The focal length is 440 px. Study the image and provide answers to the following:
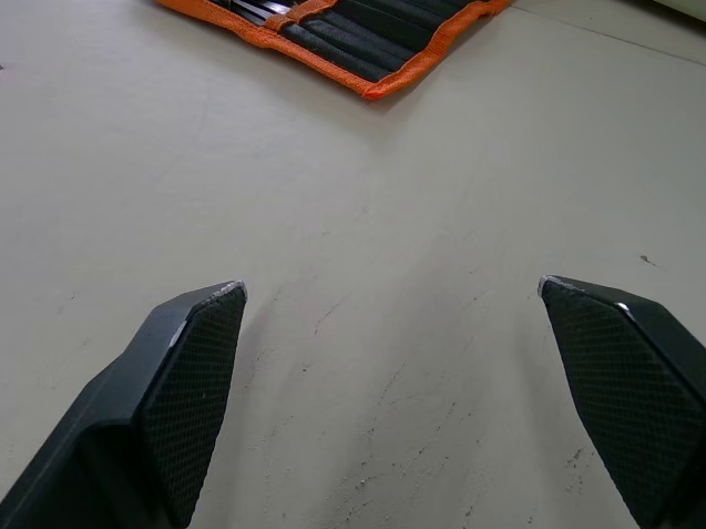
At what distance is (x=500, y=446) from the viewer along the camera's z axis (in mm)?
103

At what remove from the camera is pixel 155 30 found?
190 millimetres

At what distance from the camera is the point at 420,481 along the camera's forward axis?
0.320 ft

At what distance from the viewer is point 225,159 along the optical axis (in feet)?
0.494

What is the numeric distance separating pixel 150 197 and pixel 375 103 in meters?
0.094

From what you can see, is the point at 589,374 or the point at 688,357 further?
the point at 589,374

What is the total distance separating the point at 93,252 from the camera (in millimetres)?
122

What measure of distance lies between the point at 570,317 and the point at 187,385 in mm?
75

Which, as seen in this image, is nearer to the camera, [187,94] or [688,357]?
[688,357]

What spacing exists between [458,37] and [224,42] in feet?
0.371

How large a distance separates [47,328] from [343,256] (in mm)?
80

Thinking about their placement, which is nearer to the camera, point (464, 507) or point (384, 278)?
point (464, 507)

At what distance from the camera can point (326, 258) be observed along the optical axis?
0.427 ft

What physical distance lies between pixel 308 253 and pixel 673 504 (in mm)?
99

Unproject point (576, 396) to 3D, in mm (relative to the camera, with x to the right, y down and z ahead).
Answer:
(46, 27, 89)

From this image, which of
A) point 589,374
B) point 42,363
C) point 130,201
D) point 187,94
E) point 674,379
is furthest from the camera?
point 187,94

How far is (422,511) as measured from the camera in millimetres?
94

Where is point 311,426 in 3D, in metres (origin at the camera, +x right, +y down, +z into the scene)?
(-0.010, 0.038, 0.102)

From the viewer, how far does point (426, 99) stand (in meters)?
0.178

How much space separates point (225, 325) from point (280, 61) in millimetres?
143

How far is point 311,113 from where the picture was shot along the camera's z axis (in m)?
0.170

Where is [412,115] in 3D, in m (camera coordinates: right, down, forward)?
(0.024, -0.059, 0.171)

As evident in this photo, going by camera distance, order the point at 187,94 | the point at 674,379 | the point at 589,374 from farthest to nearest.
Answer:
1. the point at 187,94
2. the point at 589,374
3. the point at 674,379
